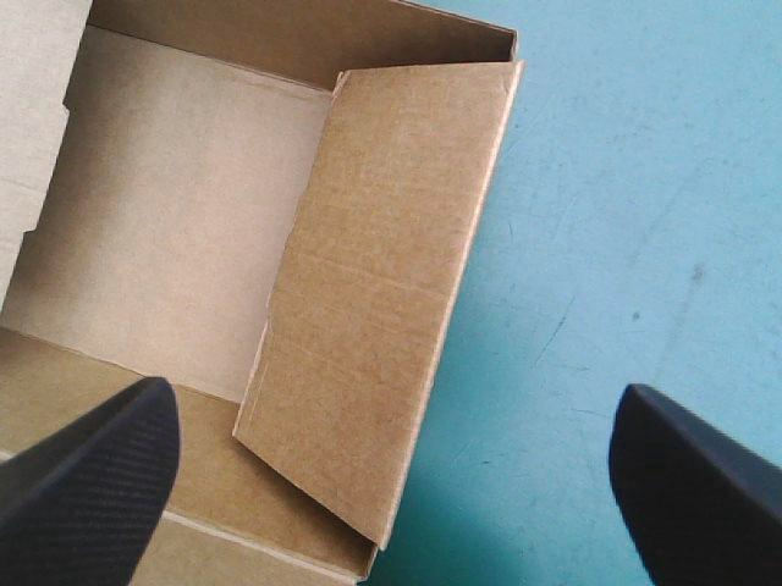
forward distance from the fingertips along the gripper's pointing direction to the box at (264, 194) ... 22.1 cm
